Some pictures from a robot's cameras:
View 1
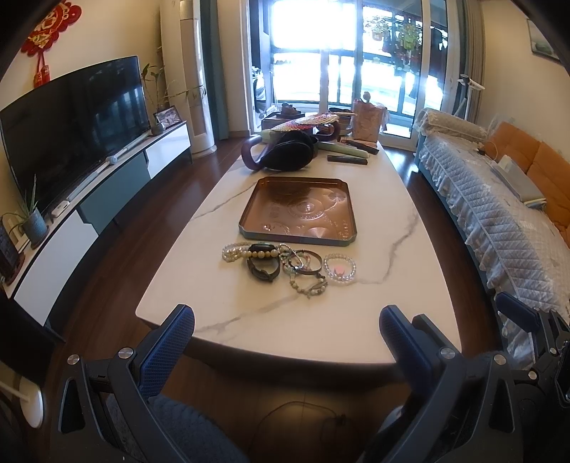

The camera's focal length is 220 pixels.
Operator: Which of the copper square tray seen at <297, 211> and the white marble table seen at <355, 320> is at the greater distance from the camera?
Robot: the copper square tray
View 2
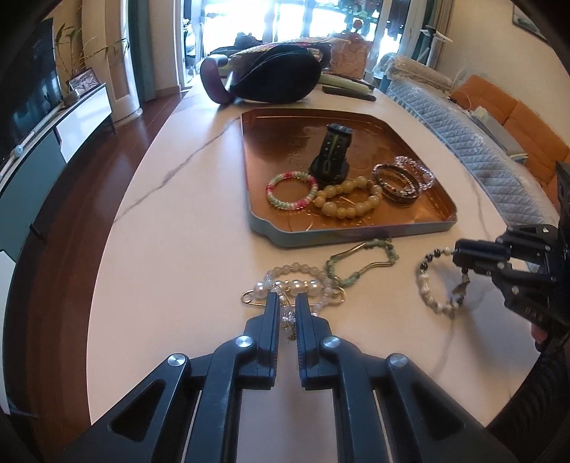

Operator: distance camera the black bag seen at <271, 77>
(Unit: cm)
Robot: The black bag seen at <271, 77> sits about 28.3 centimetres away.
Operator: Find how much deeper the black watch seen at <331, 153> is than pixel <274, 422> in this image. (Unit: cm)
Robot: by 8.3 centimetres
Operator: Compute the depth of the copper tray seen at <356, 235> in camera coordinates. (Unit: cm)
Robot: It's 17.9 centimetres away.
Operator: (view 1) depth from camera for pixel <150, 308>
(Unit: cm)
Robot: 33.6 centimetres.
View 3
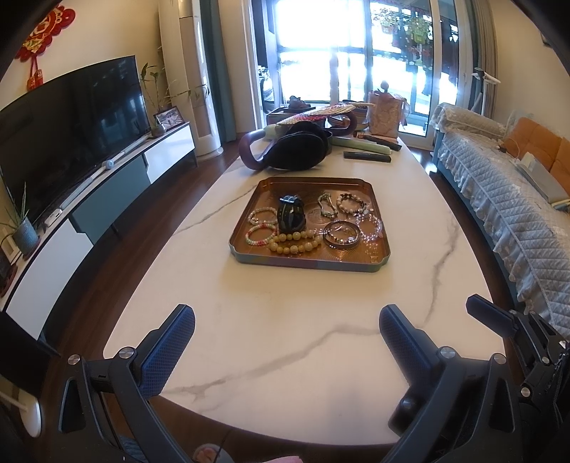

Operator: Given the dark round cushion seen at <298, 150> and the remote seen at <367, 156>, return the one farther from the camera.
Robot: The remote, it's more distant.
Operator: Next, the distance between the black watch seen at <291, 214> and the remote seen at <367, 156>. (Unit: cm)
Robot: 41.2 centimetres
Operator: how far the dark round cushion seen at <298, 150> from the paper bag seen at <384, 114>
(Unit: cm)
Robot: My estimate is 53.7 centimetres.
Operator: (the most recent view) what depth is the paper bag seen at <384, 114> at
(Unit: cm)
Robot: 72.3 centimetres from the camera.
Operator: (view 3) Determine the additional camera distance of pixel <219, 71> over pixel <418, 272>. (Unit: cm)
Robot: It's 125.5 centimetres deeper.
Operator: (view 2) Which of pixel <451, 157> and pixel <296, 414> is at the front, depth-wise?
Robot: It looks like pixel <296, 414> is nearer.
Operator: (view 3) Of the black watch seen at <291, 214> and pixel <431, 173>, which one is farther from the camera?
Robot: Pixel <431, 173> is more distant.
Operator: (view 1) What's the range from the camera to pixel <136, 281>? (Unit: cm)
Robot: That's 87.1 centimetres.
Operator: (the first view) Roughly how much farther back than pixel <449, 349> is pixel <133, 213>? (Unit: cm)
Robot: Pixel <133, 213> is farther by 120.2 centimetres.
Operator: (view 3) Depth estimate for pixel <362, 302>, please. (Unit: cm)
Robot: Roughly 27.0 centimetres.
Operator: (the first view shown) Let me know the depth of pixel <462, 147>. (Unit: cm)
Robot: About 105.4 centimetres from the camera.
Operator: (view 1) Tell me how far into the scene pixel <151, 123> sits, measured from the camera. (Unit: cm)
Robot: Depth: 127.3 centimetres.
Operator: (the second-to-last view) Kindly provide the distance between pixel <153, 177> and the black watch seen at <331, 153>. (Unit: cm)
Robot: roughly 19.9 centimetres
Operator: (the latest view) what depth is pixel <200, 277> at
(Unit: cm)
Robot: Pixel <200, 277> sits about 31.9 centimetres away.
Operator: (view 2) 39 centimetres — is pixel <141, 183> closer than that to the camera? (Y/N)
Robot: Y
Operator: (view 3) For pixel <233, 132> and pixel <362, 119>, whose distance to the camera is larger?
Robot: Pixel <233, 132> is more distant.
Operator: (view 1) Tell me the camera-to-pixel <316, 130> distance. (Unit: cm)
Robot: It's 98.9 centimetres away.
